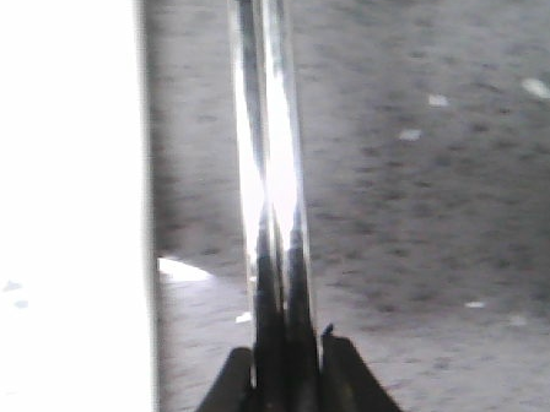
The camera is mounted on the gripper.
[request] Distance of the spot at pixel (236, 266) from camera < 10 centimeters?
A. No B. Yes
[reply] A
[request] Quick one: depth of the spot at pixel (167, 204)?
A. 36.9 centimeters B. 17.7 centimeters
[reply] B
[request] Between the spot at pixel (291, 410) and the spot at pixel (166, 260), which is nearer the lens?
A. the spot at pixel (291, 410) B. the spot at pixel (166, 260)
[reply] A
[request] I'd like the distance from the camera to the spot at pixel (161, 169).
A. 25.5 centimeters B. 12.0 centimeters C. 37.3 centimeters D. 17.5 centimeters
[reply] D
